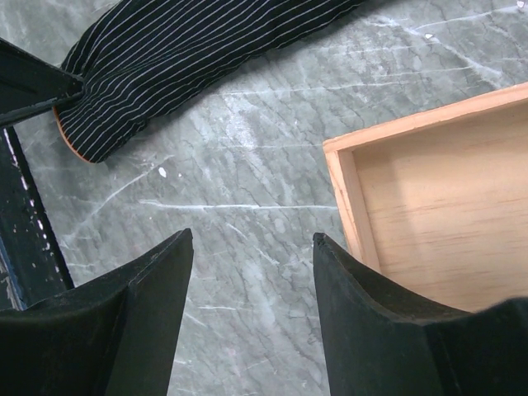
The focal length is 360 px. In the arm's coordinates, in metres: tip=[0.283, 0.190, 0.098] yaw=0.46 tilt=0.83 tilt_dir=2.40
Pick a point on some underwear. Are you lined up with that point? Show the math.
Underwear: pixel (180, 49)
Going straight down, the gripper lands at: (306, 211)
Gap right in the image ≈ -0.078 m
Gap up in the image ≈ 0.103 m
Image right, in the arm's axes = (cos(yaw), sin(yaw)) = (cos(0.46), sin(0.46)) = (0.896, 0.444)
Image up, in the arm's axes = (-sin(yaw), cos(yaw)) = (-0.444, 0.896)
Move = gap right · image right + gap up · image up = -0.078 · (0.896, 0.444) + 0.103 · (-0.444, 0.896) = (-0.116, 0.058) m
Target = tip + move = (0.283, 0.190) + (-0.116, 0.058) = (0.167, 0.248) m
Length of the move = √((-0.116)² + 0.058²) = 0.130 m
Lined up (within 0.02 m)? 0.130 ≥ 0.02, so no
